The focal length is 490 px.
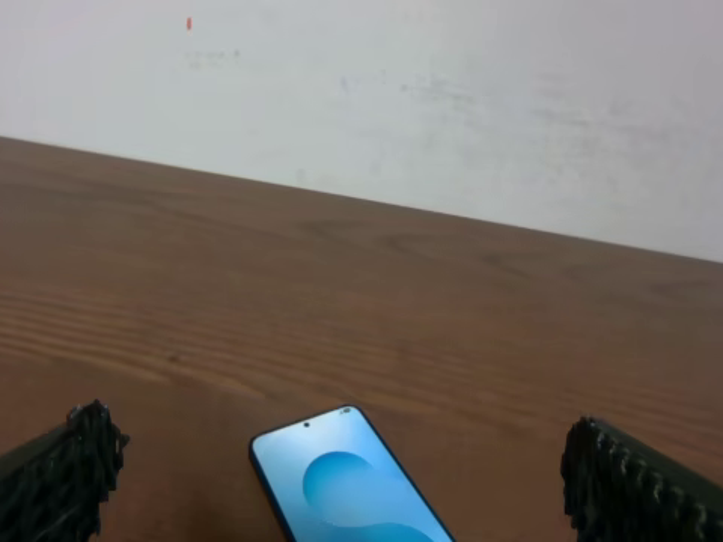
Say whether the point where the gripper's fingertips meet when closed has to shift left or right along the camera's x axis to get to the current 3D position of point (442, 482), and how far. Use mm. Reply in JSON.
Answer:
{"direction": "right", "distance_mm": 52}

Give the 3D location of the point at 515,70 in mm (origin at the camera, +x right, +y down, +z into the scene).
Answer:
(168, -220, 540)

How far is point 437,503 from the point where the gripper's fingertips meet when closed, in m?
0.210

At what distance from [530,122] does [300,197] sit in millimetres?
281

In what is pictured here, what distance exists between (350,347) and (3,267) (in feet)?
0.924

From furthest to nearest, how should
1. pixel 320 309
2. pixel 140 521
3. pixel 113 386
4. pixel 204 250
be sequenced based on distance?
pixel 204 250 > pixel 320 309 > pixel 113 386 > pixel 140 521

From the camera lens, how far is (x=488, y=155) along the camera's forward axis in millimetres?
588

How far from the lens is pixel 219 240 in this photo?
469 mm

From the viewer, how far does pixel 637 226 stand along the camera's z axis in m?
0.638

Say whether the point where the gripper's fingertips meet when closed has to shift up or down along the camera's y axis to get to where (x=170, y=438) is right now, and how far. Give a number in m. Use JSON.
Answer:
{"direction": "down", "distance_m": 0.062}

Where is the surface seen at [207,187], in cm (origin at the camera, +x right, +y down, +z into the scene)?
(-18.1, -9.8, 56.6)

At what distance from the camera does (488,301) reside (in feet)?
1.533

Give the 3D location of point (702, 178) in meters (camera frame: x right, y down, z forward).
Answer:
(0.412, -0.112, 0.605)

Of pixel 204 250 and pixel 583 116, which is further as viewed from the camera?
pixel 583 116

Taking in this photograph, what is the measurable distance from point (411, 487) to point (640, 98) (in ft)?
1.675

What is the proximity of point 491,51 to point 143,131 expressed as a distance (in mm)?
408

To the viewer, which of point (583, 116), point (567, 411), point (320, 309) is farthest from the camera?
point (583, 116)

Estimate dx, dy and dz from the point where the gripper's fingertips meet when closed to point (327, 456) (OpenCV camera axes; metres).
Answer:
(-0.015, 0.071, 0.180)

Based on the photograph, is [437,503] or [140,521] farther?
[437,503]

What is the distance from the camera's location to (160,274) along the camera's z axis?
0.406m

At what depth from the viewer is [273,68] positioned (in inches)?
21.10

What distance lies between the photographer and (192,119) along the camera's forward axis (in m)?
0.564

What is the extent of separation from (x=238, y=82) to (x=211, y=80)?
0.031 meters

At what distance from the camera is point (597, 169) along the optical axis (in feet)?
1.963

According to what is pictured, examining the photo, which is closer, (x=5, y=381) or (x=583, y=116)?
(x=5, y=381)

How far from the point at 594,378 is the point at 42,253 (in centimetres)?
46.6

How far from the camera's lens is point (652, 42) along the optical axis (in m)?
0.527
